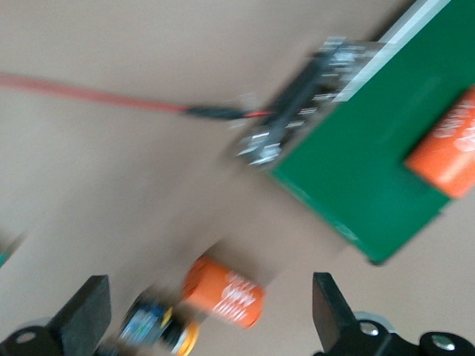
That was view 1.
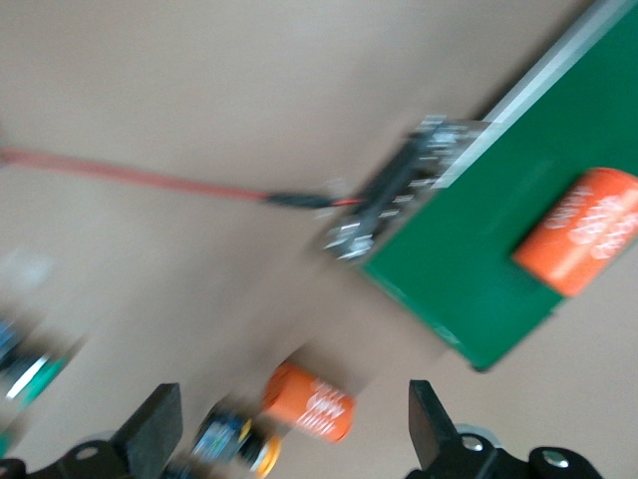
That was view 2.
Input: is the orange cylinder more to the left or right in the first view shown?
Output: right
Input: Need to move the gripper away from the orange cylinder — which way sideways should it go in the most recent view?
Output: left
